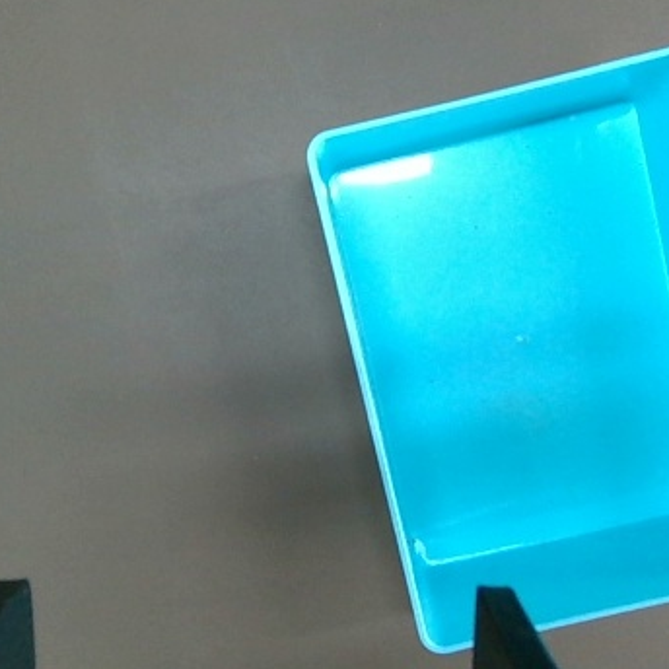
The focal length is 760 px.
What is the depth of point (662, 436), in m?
0.536
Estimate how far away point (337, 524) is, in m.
0.552
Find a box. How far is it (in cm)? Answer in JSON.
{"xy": [539, 349], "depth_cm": 53.4}
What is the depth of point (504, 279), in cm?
53.0
